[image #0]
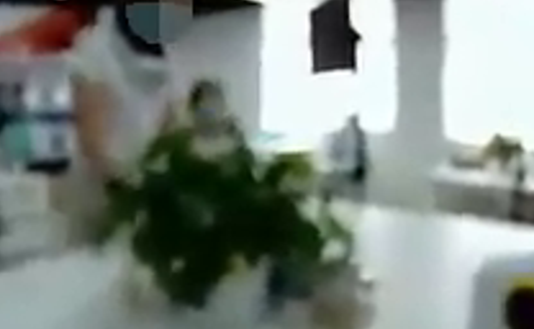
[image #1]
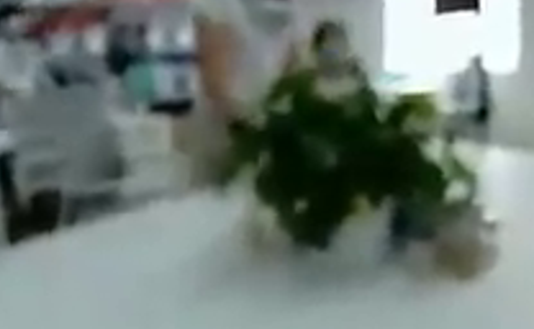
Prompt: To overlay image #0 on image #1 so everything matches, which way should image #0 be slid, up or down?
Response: up

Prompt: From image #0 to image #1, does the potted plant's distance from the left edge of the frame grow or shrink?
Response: grow

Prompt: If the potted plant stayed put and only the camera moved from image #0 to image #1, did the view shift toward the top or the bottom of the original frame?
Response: the bottom

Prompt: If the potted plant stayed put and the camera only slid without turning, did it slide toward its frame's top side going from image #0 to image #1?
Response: no

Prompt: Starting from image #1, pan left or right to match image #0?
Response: right

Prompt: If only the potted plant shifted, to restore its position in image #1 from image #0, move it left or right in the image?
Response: right

